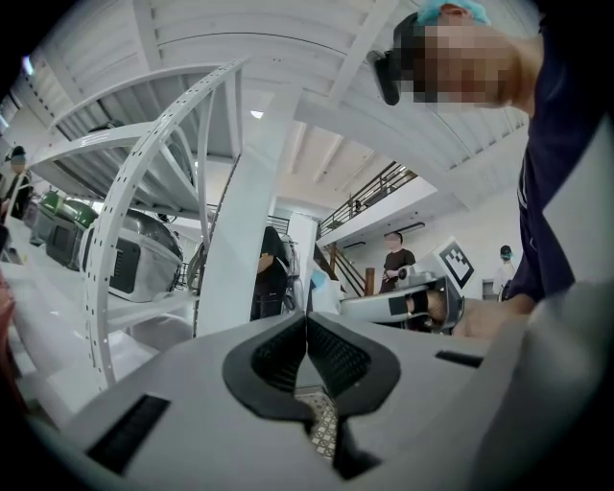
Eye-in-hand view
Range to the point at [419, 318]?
approximately 14.0 cm

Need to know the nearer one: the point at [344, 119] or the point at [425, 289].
the point at [425, 289]

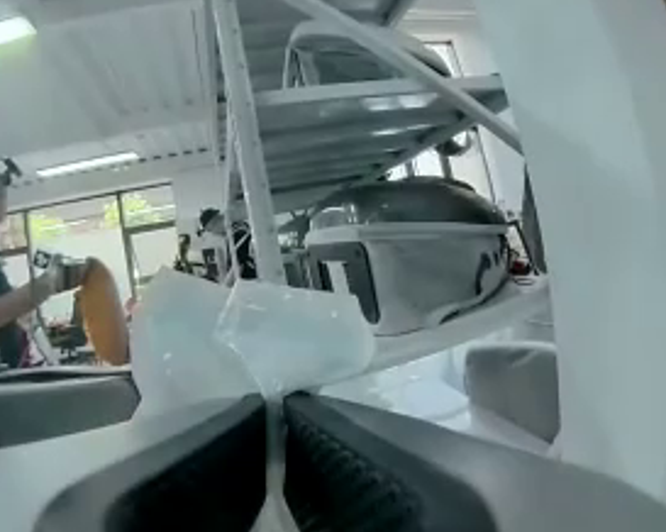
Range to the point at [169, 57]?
approximately 228.4 cm

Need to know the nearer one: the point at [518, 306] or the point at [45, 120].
the point at [518, 306]

